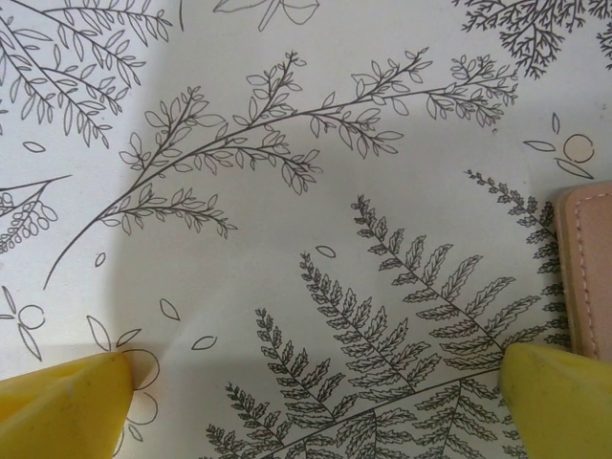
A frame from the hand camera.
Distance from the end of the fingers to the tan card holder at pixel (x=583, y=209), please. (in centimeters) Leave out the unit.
7.5
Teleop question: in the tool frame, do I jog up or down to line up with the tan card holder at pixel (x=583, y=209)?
up
